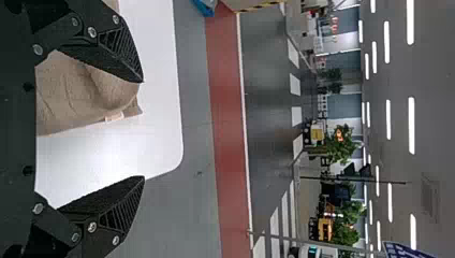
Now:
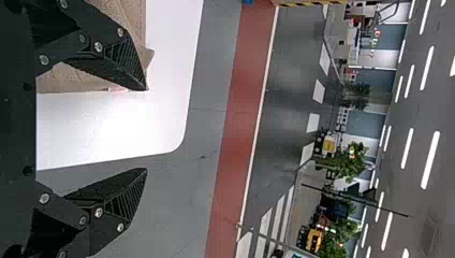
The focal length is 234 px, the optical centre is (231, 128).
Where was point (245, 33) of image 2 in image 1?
[213, 44]
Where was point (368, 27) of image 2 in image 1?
[325, 15]
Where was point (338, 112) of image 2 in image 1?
[317, 100]
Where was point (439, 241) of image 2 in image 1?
[438, 199]
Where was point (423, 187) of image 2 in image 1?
[412, 152]
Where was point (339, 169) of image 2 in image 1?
[332, 154]
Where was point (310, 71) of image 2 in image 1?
[282, 67]
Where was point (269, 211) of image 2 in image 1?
[276, 210]
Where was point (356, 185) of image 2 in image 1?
[351, 165]
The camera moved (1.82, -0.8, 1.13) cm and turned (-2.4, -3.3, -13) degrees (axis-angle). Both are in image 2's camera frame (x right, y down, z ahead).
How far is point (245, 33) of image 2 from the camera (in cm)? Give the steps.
Match in image 1: (213, 44)
Lens distortion: small
With the camera's turn undone = (213, 44) rotated by (2.4, 3.3, 13) degrees = (247, 32)
Shift in x = 247 - 245 = 2 px, too small to triangulate
Estimated depth: about 229.5 cm
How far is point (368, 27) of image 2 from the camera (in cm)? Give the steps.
Match in image 1: (325, 15)
Lens distortion: small
With the camera's turn undone = (325, 15) rotated by (2.4, 3.3, 13) degrees = (369, 26)
Shift in x = 369 - 368 = 1 px, too small to triangulate
Estimated depth: about 910.5 cm
